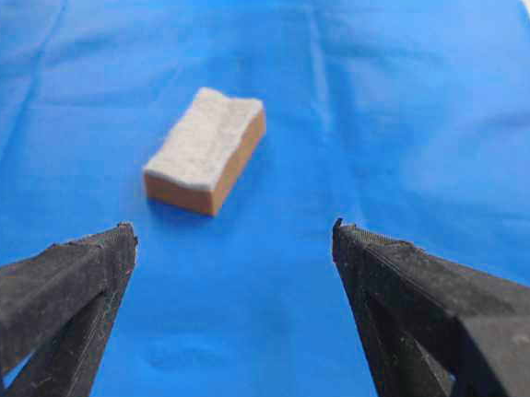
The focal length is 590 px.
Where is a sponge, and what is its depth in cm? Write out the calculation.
Pixel: (203, 157)
Edge pixels: (171, 129), (241, 170)
Apparent size = √((241 − 171)² + (170 − 129)²) = 81 px
Physical size ≈ 6.2 cm
Distance = focal length × physical size ÷ apparent size = 590 × 6.2 ÷ 81 = 45.2 cm
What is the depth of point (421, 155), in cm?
46.3
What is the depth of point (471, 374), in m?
0.09
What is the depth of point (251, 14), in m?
0.63
